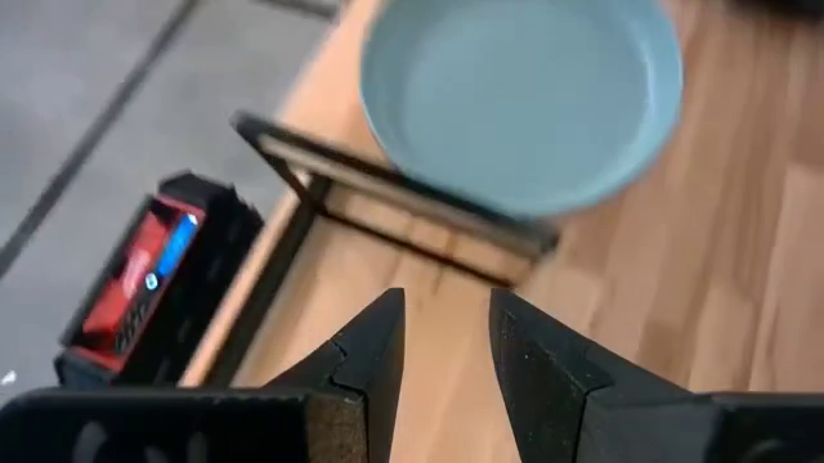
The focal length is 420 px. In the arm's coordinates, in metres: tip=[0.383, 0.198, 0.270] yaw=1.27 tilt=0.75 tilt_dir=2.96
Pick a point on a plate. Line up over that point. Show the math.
Plate: pixel (522, 89)
Spot straight below the gripper: (462, 378)
Gap right in the image ≈ 0.048 m
Gap up in the image ≈ 0.173 m
Image right, in the arm's axes = (cos(yaw), sin(yaw)) = (cos(1.27), sin(1.27)) = (0.296, 0.955)
Image up, in the arm's axes = (-sin(yaw), cos(yaw)) = (-0.955, 0.296)
Move = gap right × image right + gap up × image up = 0.048 × (0.296, 0.955) + 0.173 × (-0.955, 0.296) = (-0.151, 0.097) m
Target = tip + move = (0.383, 0.198) + (-0.151, 0.097) = (0.232, 0.295) m
Distance to move = √((-0.151)² + 0.097²) = 0.179 m
Already lined up (within 0.02 m)? 0.179 ≥ 0.02, so no
